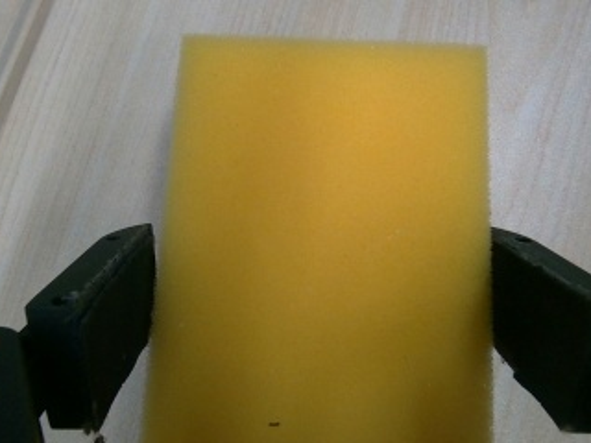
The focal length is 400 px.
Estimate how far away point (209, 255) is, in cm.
8.4
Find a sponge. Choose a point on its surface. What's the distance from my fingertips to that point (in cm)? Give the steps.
Where the fingertips would meet: pixel (309, 248), depth ~ 11.4 cm
Sponge: pixel (327, 231), depth ~ 8.4 cm
Forward = object depth - fingertip depth = 8.4 - 11.4 = -3.0 cm
Right of the fingertips ~ 0.1 cm
Down from the fingertips ~ -0.5 cm
Distance = sqrt(forward**2 + right**2 + down**2) = sqrt((-3.0)**2 + 0.1**2 + (-0.5)**2) = 3.0 cm
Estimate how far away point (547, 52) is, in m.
0.126
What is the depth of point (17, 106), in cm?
12.7
